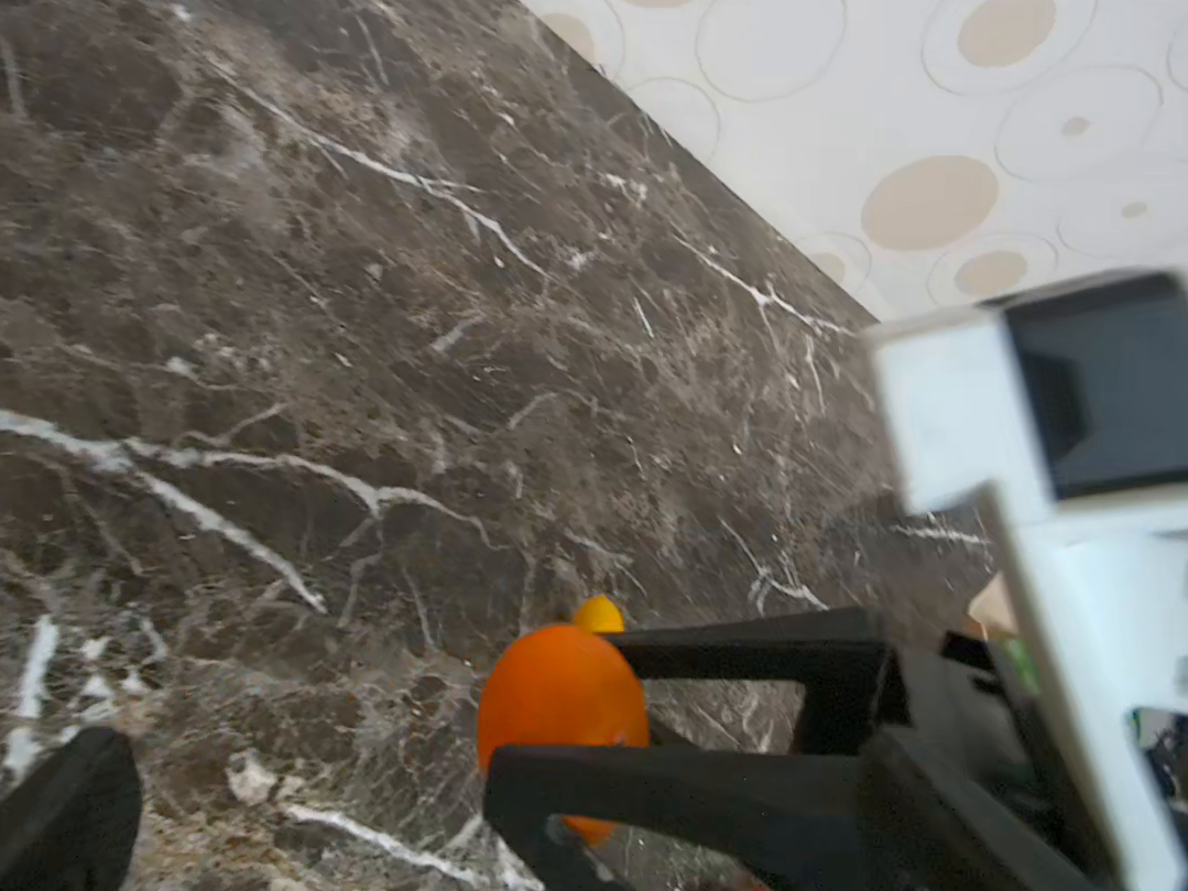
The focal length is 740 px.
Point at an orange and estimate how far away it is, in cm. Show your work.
Position in the image: (558, 695)
Endpoints: (479, 706), (638, 679)
Size in pixels = sqrt((638 - 479)^2 + (706 - 679)^2) = 161 px
Actual size: about 3.8 cm
Distance = focal length * actual size / size in pixels = 740 * 3.8 / 161 = 17.5 cm
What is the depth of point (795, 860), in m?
0.12
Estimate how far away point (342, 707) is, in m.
0.27
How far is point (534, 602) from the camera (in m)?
0.34
